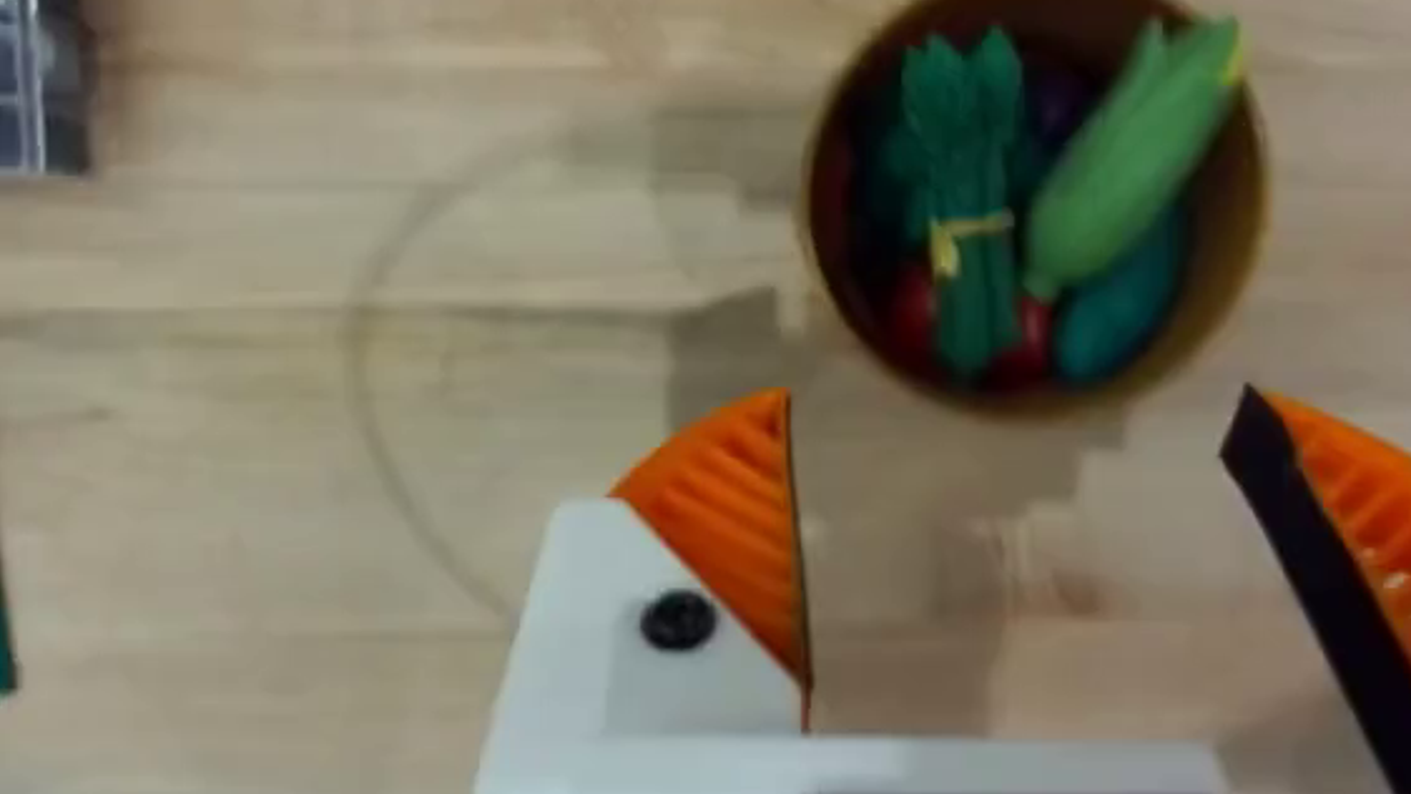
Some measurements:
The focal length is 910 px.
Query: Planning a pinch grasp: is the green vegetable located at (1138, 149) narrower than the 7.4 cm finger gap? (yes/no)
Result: Yes.
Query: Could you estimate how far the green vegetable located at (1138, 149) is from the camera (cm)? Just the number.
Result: 28.3
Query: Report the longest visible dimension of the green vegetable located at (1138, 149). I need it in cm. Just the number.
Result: 10.2
